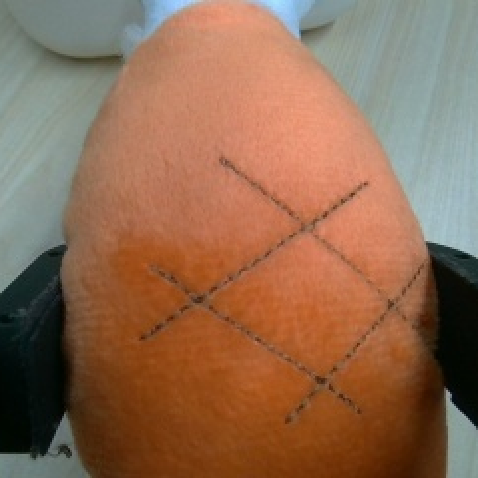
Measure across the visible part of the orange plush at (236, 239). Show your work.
True size ≈ 6.5 cm
Edges: (68, 239), (423, 239)
Size in the image = 423 - 68 = 355 px
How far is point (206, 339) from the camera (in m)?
0.07
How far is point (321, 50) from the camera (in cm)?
21.6
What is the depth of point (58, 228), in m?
0.18
